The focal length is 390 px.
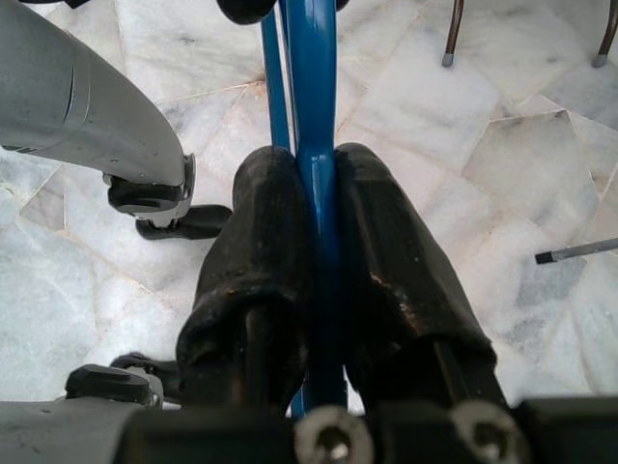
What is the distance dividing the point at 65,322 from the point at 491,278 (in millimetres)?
872

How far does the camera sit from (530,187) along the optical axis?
92.1cm

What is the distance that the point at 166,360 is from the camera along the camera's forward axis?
726 mm

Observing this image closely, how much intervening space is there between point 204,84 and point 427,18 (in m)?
0.60

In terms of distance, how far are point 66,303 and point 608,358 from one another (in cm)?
112.8

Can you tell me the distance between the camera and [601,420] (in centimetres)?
6.1

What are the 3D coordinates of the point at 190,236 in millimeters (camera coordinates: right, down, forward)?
(-222, 19, 740)

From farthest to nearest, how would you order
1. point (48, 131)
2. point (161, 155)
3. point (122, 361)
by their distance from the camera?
point (122, 361) > point (161, 155) > point (48, 131)

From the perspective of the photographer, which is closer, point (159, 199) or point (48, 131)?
point (48, 131)

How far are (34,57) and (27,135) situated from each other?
53 mm

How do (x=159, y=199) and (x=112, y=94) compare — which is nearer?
(x=112, y=94)

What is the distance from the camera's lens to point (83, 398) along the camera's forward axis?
328 millimetres

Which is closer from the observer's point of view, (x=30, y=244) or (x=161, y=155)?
(x=161, y=155)

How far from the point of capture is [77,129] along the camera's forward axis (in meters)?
0.29

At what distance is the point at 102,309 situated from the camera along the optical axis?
746mm

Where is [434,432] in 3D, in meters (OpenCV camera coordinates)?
(0.019, 0.031, 0.058)

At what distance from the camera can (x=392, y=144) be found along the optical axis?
904 mm

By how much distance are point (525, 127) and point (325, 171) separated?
1.06 meters

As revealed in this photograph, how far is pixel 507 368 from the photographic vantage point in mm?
818

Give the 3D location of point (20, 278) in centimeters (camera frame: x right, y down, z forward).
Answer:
(-54.6, 10.0, 74.2)

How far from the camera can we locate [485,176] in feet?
3.00

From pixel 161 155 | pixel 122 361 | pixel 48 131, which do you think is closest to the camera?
pixel 48 131

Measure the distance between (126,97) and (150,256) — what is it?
506mm
